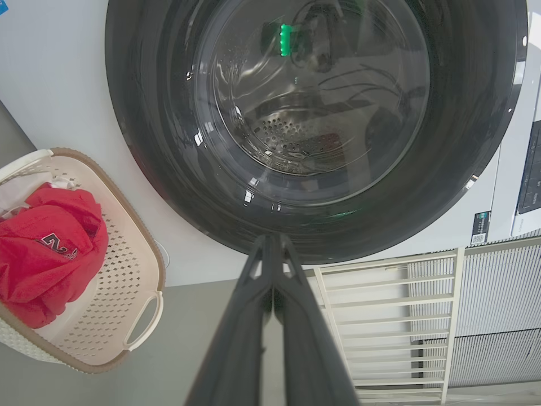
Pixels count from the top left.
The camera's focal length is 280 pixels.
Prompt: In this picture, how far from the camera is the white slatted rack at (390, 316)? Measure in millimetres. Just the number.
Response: 1770

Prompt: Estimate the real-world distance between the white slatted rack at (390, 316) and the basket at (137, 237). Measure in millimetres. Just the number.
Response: 1757

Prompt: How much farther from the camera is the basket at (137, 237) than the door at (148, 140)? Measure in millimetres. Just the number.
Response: 118

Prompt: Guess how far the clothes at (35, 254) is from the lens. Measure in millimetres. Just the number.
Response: 305

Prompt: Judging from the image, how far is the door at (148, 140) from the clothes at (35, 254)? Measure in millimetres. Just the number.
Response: 186

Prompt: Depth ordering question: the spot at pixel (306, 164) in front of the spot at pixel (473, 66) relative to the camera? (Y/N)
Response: N.

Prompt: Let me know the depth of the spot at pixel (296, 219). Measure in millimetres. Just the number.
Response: 429

